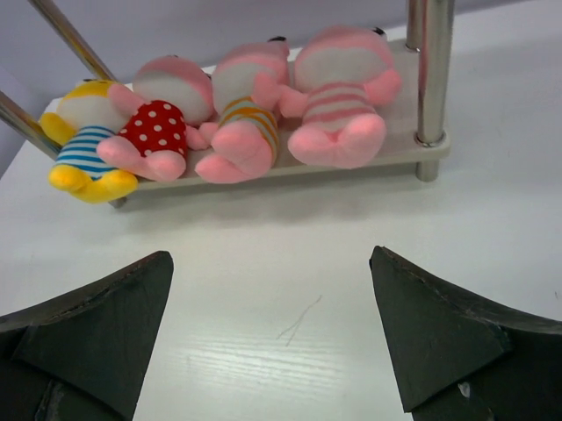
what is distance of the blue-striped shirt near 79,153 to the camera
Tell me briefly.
16.3 in.
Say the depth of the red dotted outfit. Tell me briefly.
It's about 16.2 in away.
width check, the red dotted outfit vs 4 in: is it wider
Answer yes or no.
No
